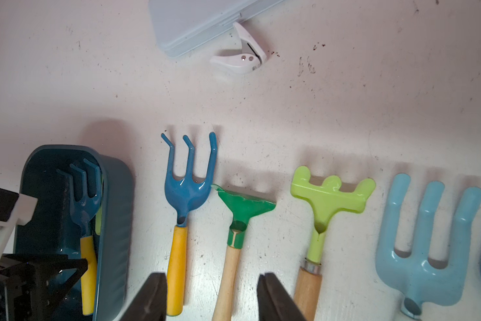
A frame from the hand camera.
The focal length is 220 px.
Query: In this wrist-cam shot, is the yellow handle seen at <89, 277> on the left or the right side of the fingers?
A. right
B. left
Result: B. left
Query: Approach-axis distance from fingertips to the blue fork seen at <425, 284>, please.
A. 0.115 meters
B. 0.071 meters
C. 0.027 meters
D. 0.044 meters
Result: B. 0.071 meters
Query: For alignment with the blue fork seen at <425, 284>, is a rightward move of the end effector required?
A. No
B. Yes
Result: B. Yes
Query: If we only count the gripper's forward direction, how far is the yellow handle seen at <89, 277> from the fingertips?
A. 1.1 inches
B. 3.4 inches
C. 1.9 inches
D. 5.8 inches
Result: D. 5.8 inches
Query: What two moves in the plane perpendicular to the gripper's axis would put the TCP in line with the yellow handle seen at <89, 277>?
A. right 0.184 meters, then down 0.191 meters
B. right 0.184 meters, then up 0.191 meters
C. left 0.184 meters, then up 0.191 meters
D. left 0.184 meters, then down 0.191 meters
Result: D. left 0.184 meters, then down 0.191 meters
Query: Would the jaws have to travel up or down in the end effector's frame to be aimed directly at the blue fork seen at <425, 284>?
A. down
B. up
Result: A. down
